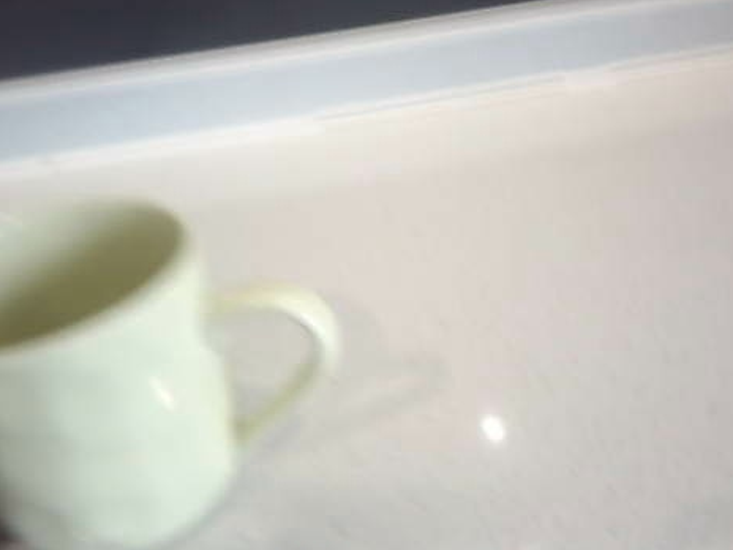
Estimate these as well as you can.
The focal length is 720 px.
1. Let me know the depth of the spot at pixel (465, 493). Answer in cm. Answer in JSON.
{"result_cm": 23.1}
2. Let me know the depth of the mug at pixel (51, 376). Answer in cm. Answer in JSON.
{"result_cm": 18.8}
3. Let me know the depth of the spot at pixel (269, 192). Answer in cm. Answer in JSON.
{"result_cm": 44.7}
